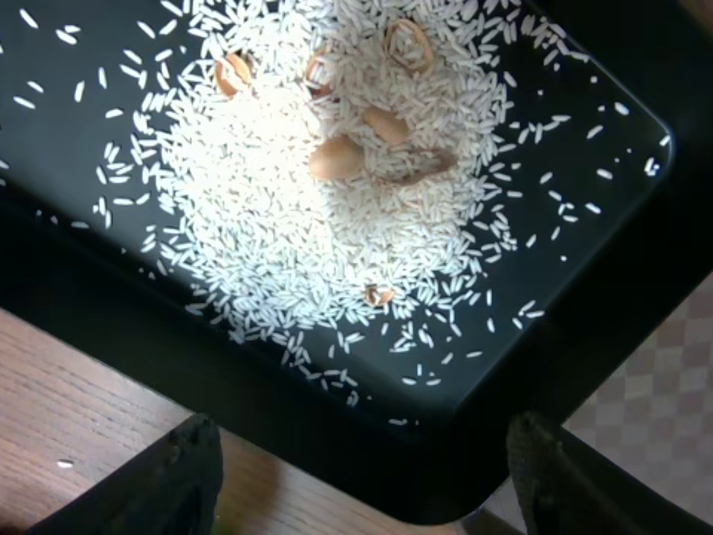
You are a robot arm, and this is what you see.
- How far in front of the end effector tip, along its axis, is the black tray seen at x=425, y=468?
(A) 14.0 centimetres (B) 7.8 centimetres (C) 25.0 centimetres
- B
- how much do we shift the wrist sideways to center the fingers on the black tray
(A) right: 2.8 centimetres (B) left: 2.8 centimetres
- A
- Up or down, in the image from the gripper's camera, to point the fingers at the black tray?
(A) down (B) up
- A
